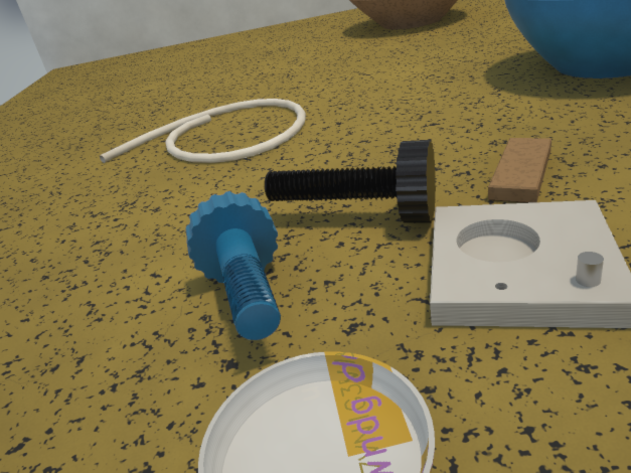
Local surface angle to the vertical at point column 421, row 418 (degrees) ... 16°
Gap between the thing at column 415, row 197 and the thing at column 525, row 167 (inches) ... 1.0 inches
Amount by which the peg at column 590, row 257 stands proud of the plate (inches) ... 0.4 inches
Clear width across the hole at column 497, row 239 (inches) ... 1.2 inches
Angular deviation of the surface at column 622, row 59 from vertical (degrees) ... 41°
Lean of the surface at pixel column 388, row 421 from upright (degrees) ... 90°
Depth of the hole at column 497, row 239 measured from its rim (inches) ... 0.3 inches
